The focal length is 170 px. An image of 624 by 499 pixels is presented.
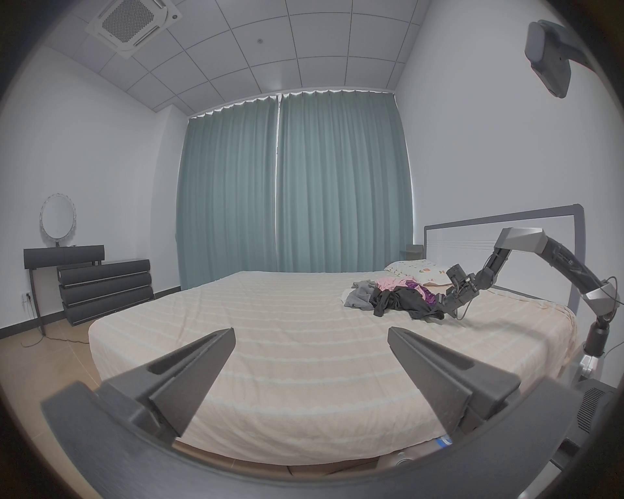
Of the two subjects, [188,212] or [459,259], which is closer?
[459,259]

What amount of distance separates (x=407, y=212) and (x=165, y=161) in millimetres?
3411

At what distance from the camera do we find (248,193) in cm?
204.1

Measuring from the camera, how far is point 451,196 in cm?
113.6

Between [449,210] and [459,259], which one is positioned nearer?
[459,259]

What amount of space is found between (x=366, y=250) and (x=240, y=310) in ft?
5.31

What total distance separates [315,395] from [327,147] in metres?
2.29

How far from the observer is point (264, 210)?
2.02m

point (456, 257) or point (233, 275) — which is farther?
point (233, 275)

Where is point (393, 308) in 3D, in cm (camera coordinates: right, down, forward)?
(36.4, 26.0, 67.6)

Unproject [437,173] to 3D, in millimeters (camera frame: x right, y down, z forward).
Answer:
(1201, -719, 1280)

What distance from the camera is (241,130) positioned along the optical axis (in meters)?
1.99

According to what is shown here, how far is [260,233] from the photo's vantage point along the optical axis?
2059 mm

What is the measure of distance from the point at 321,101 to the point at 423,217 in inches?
80.23

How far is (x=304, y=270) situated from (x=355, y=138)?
1.80 m

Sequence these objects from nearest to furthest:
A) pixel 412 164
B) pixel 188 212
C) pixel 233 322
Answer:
pixel 233 322 < pixel 412 164 < pixel 188 212

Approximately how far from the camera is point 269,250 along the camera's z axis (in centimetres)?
204.2

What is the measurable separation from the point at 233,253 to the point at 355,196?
67.71 inches

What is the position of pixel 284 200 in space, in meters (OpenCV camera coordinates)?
(-0.325, -0.597, 1.991)

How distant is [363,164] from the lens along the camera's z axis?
1.89 metres

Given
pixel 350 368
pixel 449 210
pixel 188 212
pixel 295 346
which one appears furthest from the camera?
pixel 188 212

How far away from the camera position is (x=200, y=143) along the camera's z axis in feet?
6.73

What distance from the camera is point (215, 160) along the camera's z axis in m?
2.05
